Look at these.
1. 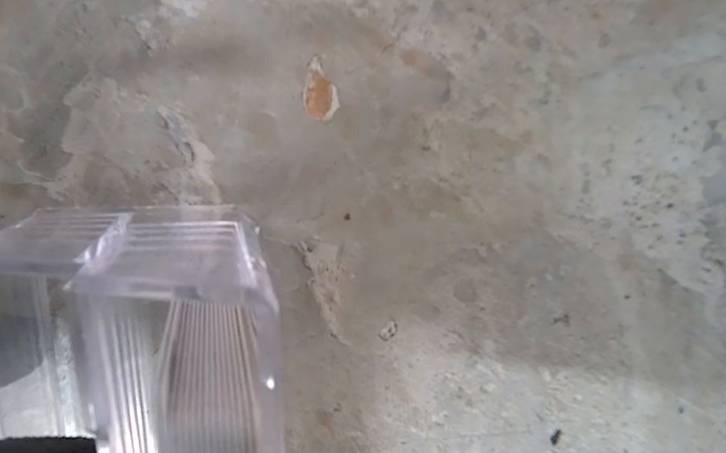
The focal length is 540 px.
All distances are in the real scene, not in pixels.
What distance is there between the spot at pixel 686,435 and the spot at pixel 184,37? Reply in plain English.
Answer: It's about 14.4 cm.
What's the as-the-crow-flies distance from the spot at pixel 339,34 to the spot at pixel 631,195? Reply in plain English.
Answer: Around 7.1 cm.
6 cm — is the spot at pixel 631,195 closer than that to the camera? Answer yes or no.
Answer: no
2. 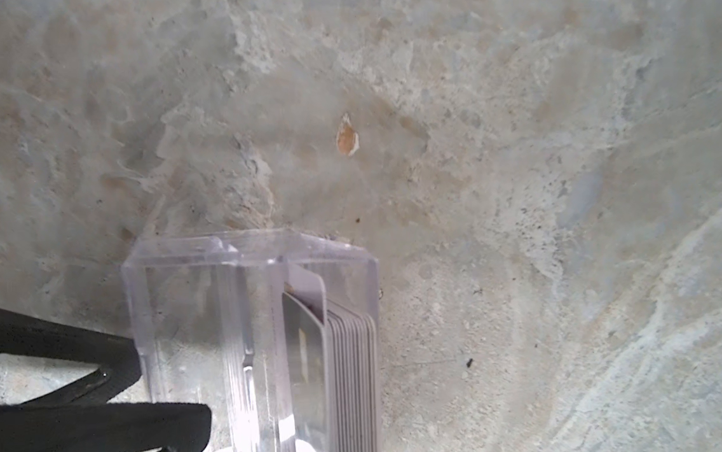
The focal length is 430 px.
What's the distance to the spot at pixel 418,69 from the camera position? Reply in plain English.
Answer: The depth is 16.1 cm.
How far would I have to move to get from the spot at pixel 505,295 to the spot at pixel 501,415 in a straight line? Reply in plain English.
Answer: About 4.7 cm, straight-line.
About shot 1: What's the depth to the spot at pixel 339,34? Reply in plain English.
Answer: Close to 12.2 cm.
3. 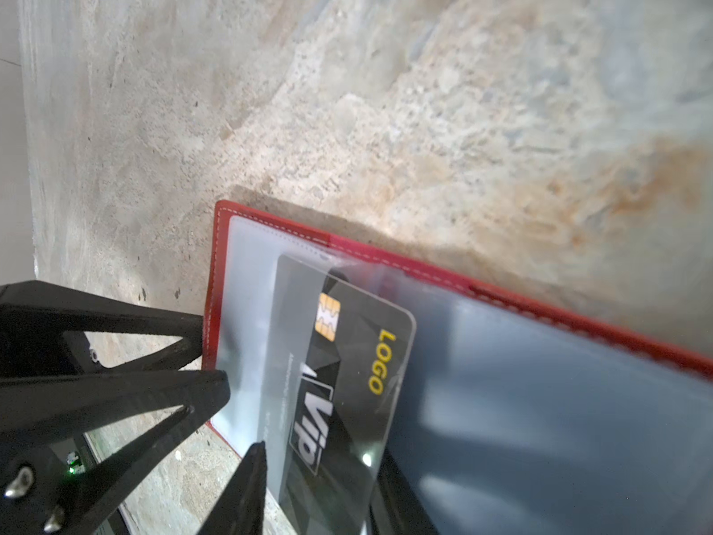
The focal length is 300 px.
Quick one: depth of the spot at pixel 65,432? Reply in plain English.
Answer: Approximately 7.4 cm.
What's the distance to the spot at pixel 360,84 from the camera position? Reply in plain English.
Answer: Around 9.4 cm.
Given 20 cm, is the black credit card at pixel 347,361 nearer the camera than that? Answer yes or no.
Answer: yes
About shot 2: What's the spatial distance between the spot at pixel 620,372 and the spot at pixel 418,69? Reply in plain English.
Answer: It's about 13.6 cm.
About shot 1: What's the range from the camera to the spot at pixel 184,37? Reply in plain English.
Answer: 12.5 cm, roughly.
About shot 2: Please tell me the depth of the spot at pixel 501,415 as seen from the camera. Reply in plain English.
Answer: Estimated at 17.1 cm.
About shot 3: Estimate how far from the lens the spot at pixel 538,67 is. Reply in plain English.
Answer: Its depth is about 7.2 cm.
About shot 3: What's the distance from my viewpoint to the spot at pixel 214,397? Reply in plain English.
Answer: I'd say 11.3 cm.
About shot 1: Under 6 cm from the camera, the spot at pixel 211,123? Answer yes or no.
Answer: no
